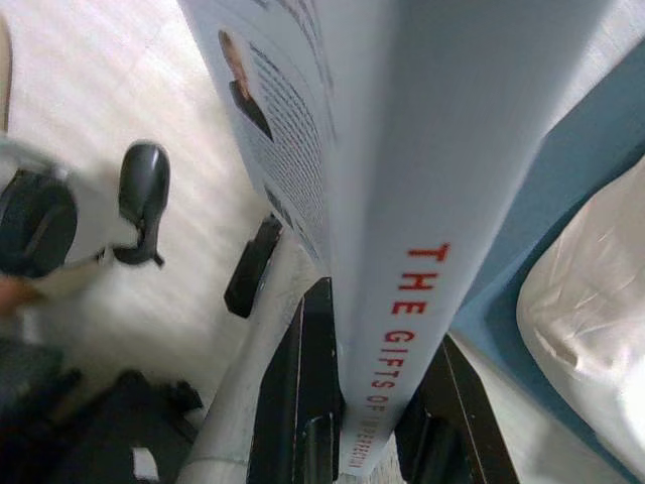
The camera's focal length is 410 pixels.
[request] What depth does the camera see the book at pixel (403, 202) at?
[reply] 44 millimeters
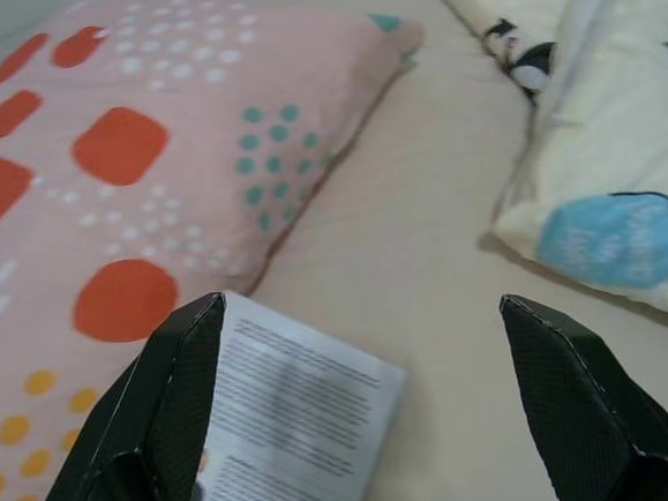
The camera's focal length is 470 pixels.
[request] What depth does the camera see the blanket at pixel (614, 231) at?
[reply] 307 millimeters
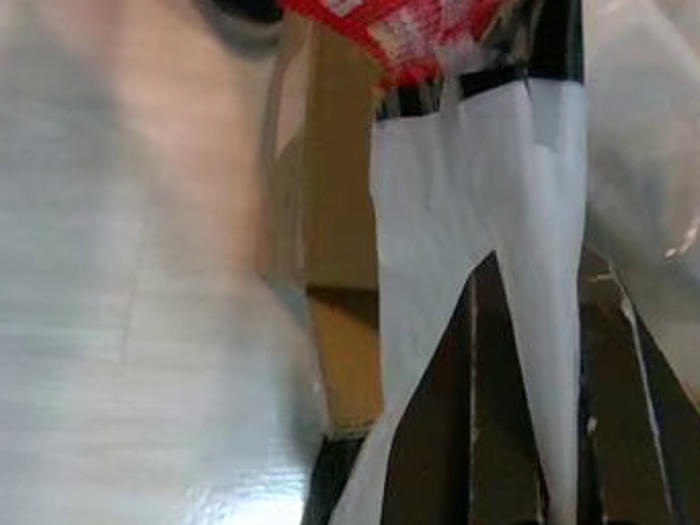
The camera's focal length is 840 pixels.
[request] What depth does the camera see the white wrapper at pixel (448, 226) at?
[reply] 124 millimeters
